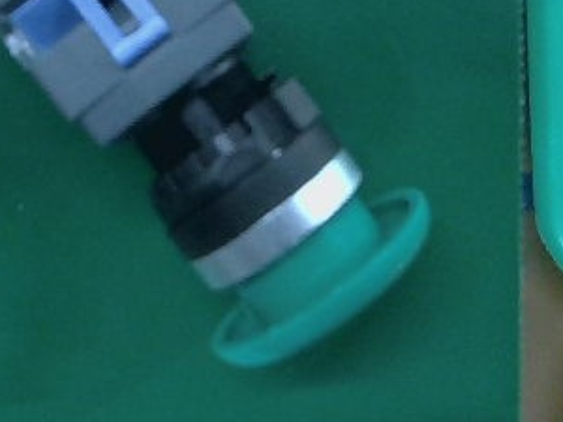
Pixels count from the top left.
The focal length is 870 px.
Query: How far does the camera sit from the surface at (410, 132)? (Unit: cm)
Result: 15.4
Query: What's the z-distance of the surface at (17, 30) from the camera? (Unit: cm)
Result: 11.5
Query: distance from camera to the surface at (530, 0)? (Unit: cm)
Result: 20.1
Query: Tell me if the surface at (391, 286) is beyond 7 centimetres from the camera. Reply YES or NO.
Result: YES
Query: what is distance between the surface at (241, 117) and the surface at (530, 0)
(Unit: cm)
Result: 10.3
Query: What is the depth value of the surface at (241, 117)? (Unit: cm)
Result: 12.6
